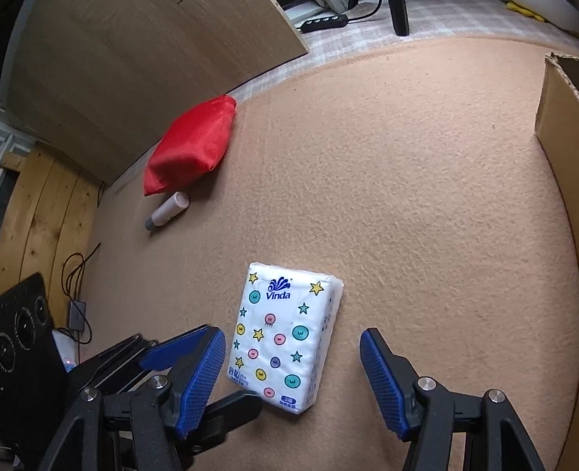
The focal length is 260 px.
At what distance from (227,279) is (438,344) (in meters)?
0.154

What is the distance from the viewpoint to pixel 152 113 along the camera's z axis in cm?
34.3

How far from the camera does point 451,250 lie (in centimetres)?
11.5

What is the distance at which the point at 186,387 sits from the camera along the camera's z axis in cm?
6.8

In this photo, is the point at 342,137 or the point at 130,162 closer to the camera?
the point at 342,137

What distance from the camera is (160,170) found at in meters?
0.235

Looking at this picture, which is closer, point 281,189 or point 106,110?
point 281,189

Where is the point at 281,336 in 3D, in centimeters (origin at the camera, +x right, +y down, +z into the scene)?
(-0.4, 5.1, 12.2)

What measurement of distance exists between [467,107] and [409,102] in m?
0.044

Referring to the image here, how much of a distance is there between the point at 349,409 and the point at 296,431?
0.131 ft

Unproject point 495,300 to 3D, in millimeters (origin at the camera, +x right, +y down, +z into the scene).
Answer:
(104, 29, 94)

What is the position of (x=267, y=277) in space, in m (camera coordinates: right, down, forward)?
(-0.012, 0.023, 0.137)

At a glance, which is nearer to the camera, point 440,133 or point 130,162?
point 440,133

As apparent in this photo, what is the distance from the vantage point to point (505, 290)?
93 millimetres

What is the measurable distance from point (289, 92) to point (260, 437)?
30.0 centimetres

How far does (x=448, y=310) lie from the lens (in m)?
0.107

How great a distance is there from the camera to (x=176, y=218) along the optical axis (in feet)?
0.867

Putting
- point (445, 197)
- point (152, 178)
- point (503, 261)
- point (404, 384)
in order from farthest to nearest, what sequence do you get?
point (152, 178) → point (445, 197) → point (503, 261) → point (404, 384)

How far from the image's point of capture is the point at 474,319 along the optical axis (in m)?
0.098

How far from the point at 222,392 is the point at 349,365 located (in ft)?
0.342

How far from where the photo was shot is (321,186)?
17.3 centimetres

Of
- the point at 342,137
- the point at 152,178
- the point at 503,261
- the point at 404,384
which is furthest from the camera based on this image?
the point at 152,178
